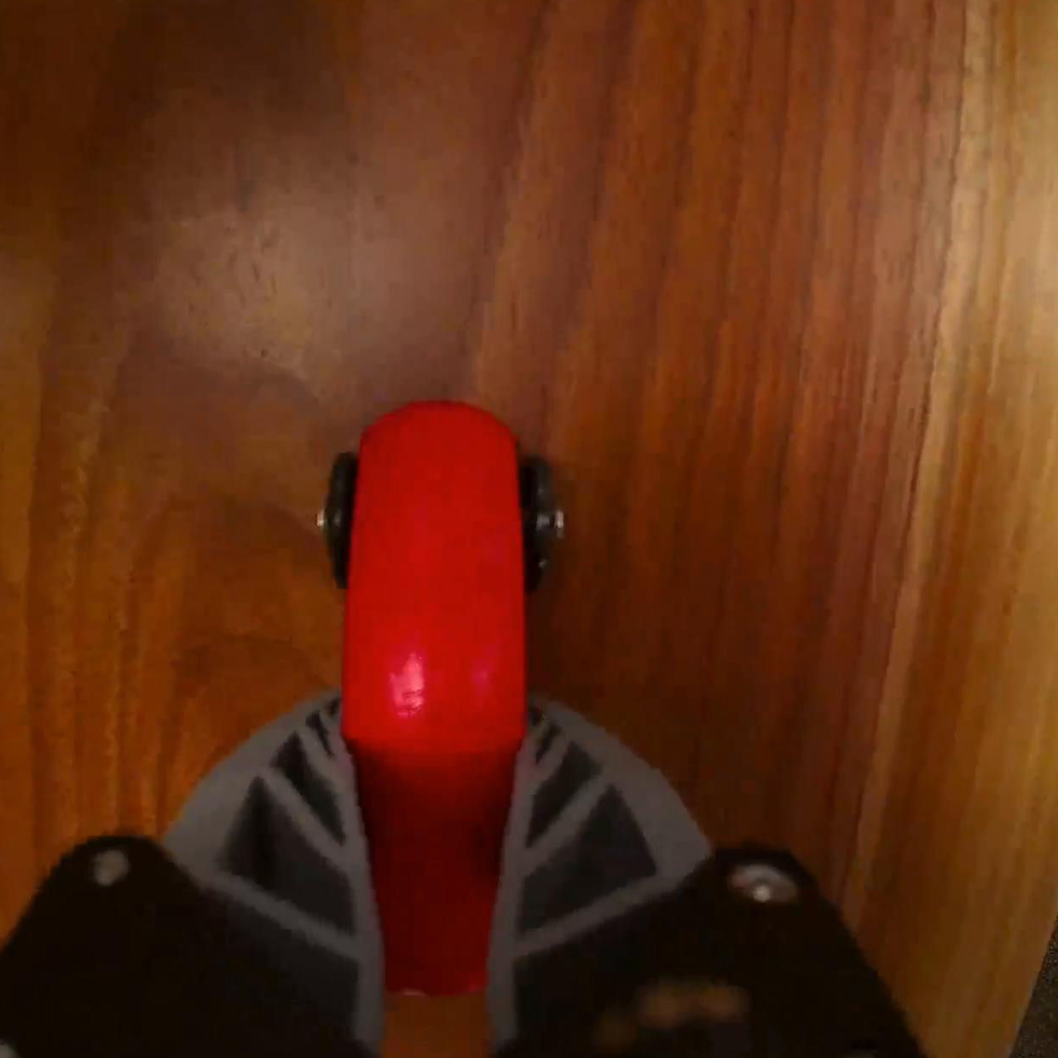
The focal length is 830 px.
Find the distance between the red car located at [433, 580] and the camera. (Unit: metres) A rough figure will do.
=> 0.10 m.
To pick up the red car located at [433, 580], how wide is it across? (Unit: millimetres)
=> 22 mm.
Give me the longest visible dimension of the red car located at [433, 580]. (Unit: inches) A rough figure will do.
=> 3 in.
